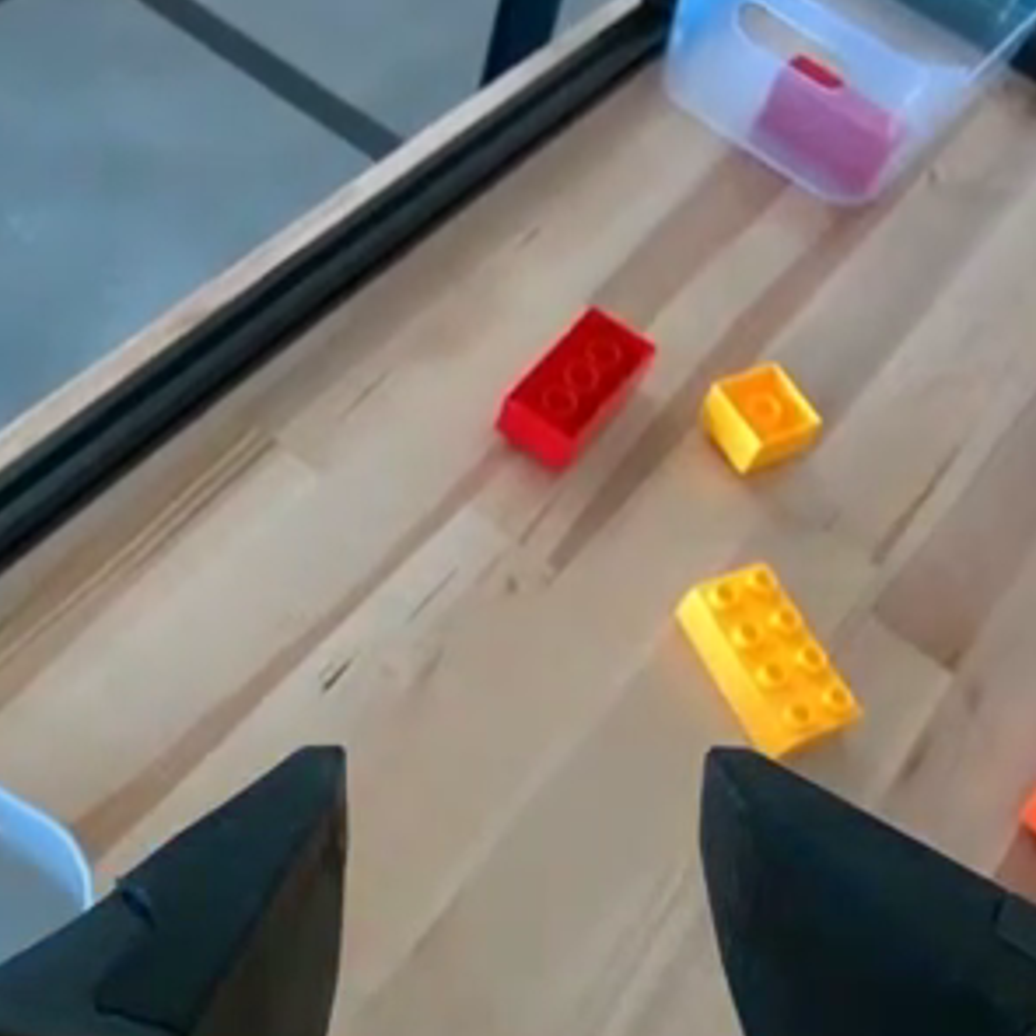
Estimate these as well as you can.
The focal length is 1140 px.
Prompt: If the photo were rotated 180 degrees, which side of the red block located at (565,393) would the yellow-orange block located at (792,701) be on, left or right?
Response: Left.

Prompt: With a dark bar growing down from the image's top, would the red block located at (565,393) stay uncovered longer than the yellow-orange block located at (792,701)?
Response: No.

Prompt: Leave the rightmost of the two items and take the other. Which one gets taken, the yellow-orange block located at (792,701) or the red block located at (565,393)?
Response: The red block.

